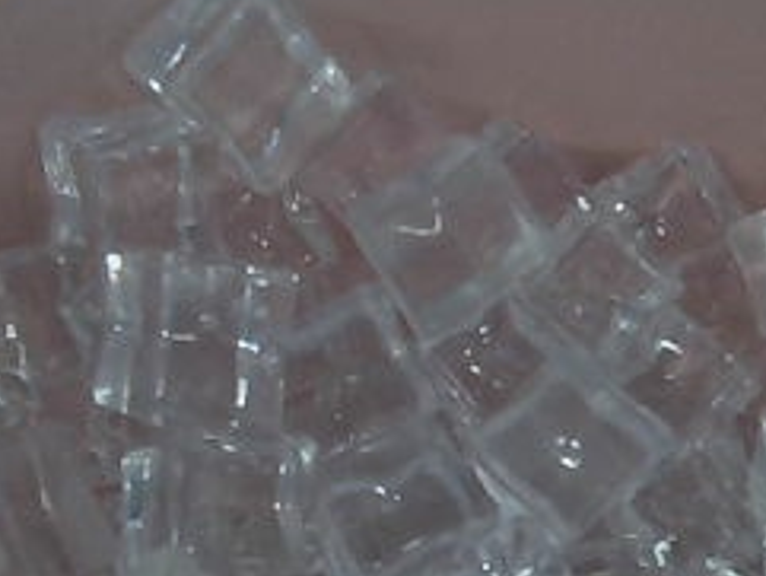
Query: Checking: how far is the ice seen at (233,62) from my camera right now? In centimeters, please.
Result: It's about 22.6 cm away.
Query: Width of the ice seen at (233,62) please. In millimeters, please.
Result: About 30 mm across.
